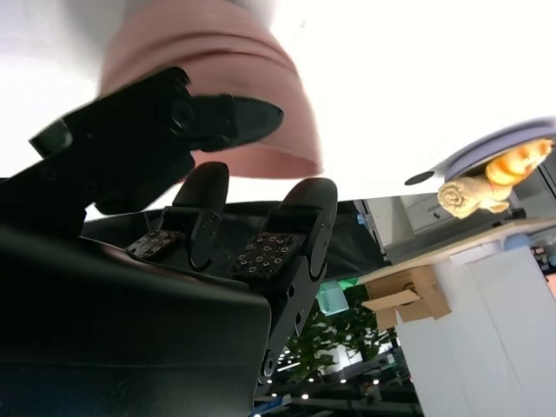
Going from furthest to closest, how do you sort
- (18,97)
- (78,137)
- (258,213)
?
(258,213)
(18,97)
(78,137)

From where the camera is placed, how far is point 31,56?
198 millimetres

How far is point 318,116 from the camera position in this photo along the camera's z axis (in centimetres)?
35.3

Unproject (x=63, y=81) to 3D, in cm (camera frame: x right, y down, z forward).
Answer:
(-14.1, -8.5, 22.1)

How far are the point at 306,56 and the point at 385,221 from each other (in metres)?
1.810

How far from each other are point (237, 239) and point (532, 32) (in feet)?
2.277

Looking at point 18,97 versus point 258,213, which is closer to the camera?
point 18,97

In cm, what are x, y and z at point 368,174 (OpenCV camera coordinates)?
(14.4, -6.0, 55.9)

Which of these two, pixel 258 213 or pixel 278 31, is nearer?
pixel 278 31

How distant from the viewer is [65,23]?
186mm

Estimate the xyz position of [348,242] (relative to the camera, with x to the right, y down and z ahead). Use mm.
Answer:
(219, 102, 1100)

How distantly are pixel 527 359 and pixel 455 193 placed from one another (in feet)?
5.779

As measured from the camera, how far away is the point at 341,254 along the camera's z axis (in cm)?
106.8

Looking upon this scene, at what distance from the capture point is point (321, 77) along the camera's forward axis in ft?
0.968

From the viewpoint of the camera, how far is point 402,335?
2.217m

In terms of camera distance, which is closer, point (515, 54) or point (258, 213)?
point (515, 54)

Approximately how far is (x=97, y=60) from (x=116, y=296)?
207mm

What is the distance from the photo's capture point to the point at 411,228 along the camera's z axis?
1.898 meters

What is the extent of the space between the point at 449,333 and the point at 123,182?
233.2cm

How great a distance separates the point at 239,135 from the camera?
0.103m

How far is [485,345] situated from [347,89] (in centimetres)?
210.4

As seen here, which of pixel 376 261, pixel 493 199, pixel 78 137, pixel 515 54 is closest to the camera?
pixel 78 137

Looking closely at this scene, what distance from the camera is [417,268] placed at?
6.590 feet
